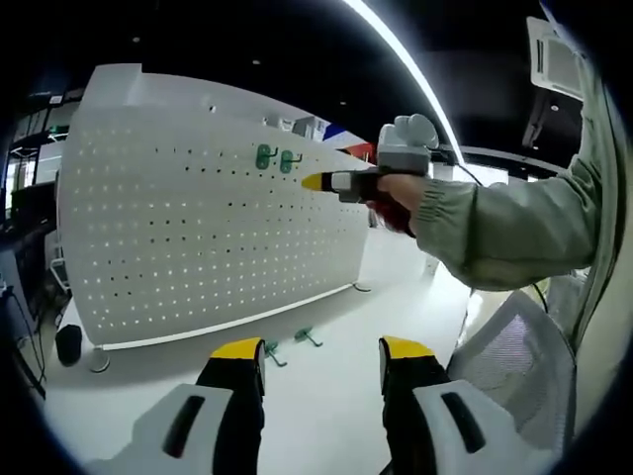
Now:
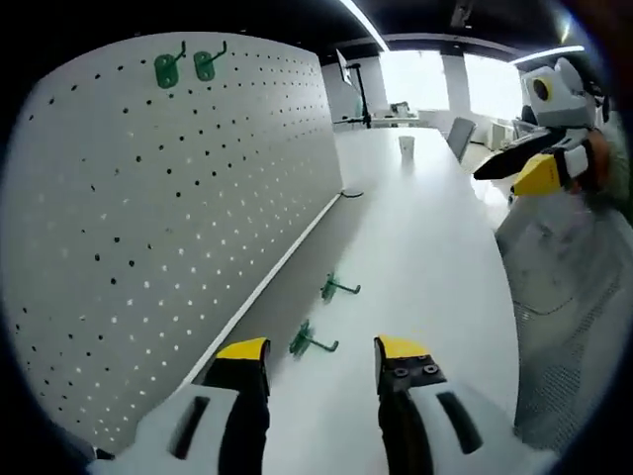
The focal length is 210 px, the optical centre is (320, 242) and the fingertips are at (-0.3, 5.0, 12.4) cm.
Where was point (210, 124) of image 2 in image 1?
[276, 202]
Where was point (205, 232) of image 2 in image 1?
[233, 265]
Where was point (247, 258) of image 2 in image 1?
[251, 295]
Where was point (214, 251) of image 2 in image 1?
[232, 279]
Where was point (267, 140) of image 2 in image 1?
[310, 225]
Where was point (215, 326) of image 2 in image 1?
[208, 320]
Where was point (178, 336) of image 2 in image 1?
[182, 310]
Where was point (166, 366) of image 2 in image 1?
[164, 320]
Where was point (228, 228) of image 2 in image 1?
[250, 270]
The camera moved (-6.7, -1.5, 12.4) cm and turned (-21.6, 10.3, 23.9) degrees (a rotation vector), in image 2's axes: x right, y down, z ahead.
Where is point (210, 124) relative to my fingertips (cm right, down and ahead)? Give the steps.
Match in image 1: (276, 202)
Lens distortion: too large to triangulate
Depth: about 18.2 cm
Right of the camera: about -12.2 cm
Down from the camera: about -13.1 cm
Offset = (right, down, depth) - fingertips = (-12.2, -13.1, 18.2) - (-0.3, 5.0, 12.4) = (-11.9, -18.1, 5.8) cm
Between the fingers? no
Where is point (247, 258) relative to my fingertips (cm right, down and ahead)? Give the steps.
Match in image 1: (251, 295)
Lens distortion: too large to triangulate
Depth: about 26.8 cm
Right of the camera: about -9.7 cm
Down from the camera: about 2.2 cm
Offset = (right, down, depth) - fingertips = (-9.7, 2.2, 26.8) - (-0.3, 5.0, 12.4) = (-9.4, -2.8, 14.4) cm
Between the fingers? no
